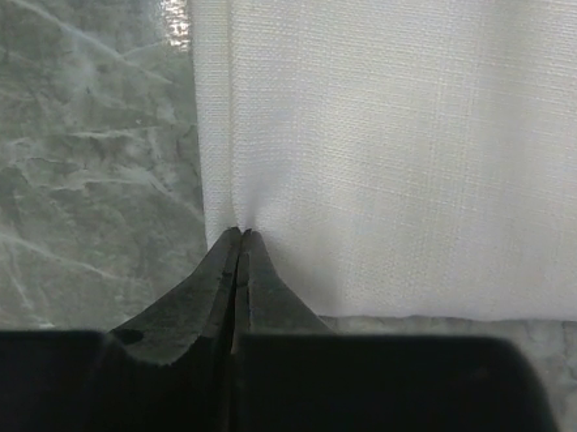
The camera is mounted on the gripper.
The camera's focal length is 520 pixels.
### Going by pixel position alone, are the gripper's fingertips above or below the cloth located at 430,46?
below

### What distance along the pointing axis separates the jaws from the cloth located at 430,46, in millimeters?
about 34 mm

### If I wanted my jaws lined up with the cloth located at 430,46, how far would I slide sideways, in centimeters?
5.1 cm right

